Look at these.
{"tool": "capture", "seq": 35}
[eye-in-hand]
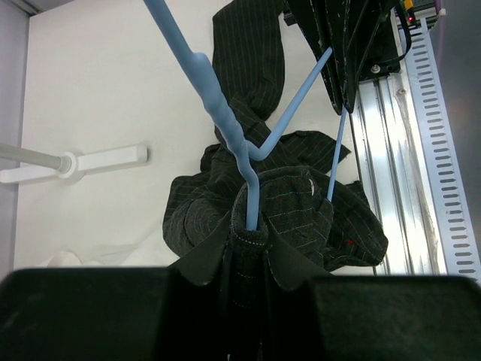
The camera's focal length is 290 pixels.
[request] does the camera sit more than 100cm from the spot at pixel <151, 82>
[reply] No.
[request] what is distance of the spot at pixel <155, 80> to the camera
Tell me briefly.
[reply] Around 58.1cm.
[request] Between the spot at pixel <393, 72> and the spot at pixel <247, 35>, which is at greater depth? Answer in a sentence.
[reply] That would be the spot at pixel <247, 35>.
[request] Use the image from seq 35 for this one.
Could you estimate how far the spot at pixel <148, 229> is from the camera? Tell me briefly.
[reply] Close to 52.7cm.
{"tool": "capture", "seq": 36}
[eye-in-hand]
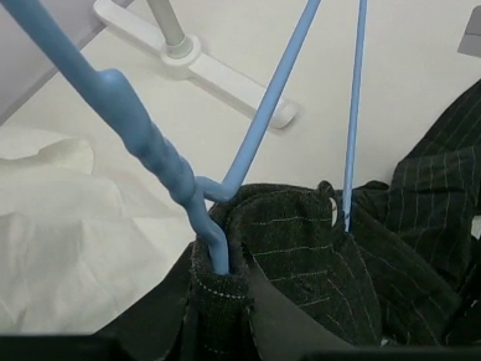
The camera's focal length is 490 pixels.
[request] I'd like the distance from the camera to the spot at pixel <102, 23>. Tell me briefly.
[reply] About 73.2cm.
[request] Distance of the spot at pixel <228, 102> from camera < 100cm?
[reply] Yes.
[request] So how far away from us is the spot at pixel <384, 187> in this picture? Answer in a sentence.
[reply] I'd estimate 49.9cm.
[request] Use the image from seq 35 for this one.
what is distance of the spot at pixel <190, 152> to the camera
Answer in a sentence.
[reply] The camera is 53.0cm from the spot at pixel <190, 152>.
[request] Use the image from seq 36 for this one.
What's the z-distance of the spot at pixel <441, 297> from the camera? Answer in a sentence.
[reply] It's about 37.0cm away.
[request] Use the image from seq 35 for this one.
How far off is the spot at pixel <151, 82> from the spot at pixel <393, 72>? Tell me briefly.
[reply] Just about 43.7cm.
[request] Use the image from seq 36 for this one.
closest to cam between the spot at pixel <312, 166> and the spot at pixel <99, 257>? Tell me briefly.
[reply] The spot at pixel <99, 257>.
